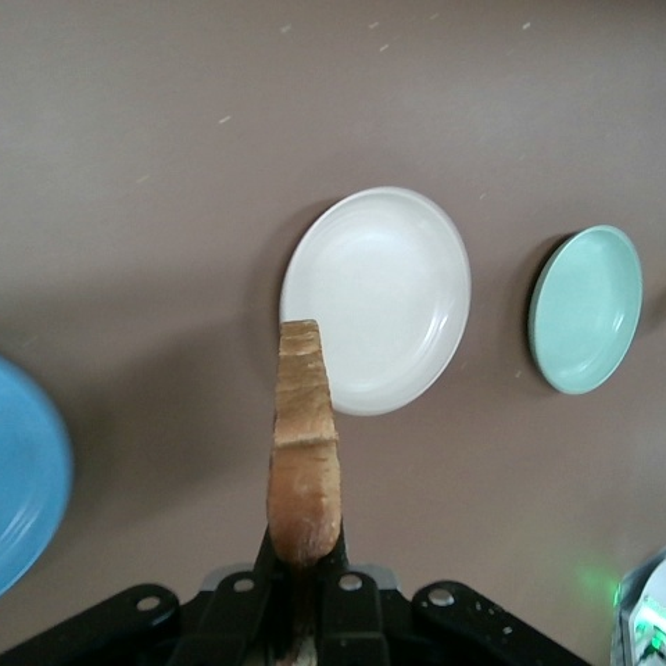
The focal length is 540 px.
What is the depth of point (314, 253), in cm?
44.3
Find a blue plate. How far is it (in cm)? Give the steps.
Location: (587, 294)
Edge pixels: (570, 393), (600, 227)
Apparent size = √((600 − 570)² + (393 − 227)²) = 169 px
Actual size ≈ 20.1 cm
Distance = focal length × actual size ÷ apparent size = 540 × 20.1 ÷ 169 = 64.2 cm
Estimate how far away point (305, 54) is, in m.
0.423
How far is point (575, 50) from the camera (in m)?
0.579
